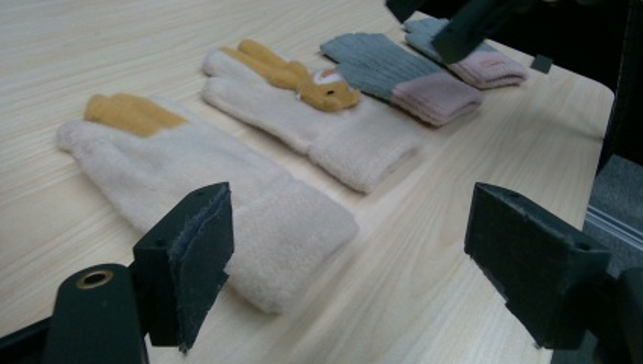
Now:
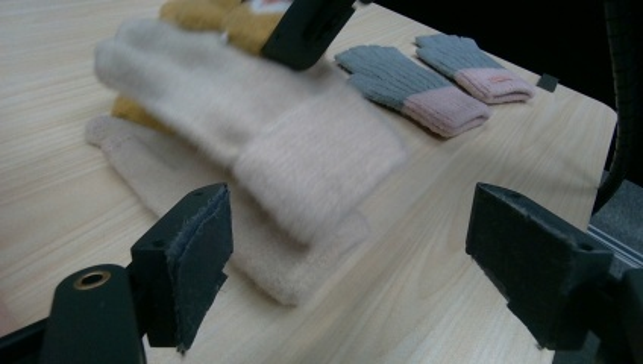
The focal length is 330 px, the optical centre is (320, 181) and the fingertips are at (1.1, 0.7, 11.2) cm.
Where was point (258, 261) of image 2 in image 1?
[238, 269]
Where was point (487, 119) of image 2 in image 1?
[480, 104]
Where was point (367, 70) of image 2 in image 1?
[354, 59]
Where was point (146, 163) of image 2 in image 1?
[120, 169]
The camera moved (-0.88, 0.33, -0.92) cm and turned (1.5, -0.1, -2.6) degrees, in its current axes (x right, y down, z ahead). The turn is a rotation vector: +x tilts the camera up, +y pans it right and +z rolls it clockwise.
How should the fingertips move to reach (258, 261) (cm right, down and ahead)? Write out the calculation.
Same point in image 1: (238, 269)
Lens distortion: small
With the camera's turn undone = (238, 269) rotated by (-1.5, 0.1, 2.6) degrees = (234, 274)
Shift in x = 234 - 258 = -24 px
Pixels from centre = 234 - 320 = -86 px
Depth = (focal length * move right - pixels from centre * move ahead) / shift = (330 * (-0.88) - (-86) * (-0.92)) / (-24) = (-290.4 - 79.12) / (-24) = -369.52 / (-24) = 15.4 cm
Right of the camera = (x - centre x) * depth / focal length = (258 - 320) * 15.4 / 330 = -2.9 cm
Down from the camera = (y - centre y) * depth / focal length = (261 - 181) * 15.4 / 330 = 3.7 cm
From the fingertips = (right, down, depth) - fingertips = (-2.9, 3.7, 15.4) - (1.1, 0.7, 11.2) = (-4.0, 3.0, 4.2) cm
Would the fingertips close on that exact spot? no
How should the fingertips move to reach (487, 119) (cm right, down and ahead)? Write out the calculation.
Same point in image 1: (480, 104)
Lens distortion: small
With the camera's turn undone = (480, 104) rotated by (-1.5, 0.1, 2.6) degrees = (483, 120)
Shift in x = 483 - 487 = -4 px, too small to triangulate
Estimated depth ≈ 30.6 cm
Right of the camera ≈ 15.7 cm
Down from the camera ≈ -5.8 cm
From the fingertips = (right, down, depth) - fingertips = (15.7, -5.8, 30.6) - (1.1, 0.7, 11.2) = (14.6, -6.5, 19.4) cm
Would the fingertips close on that exact spot? no
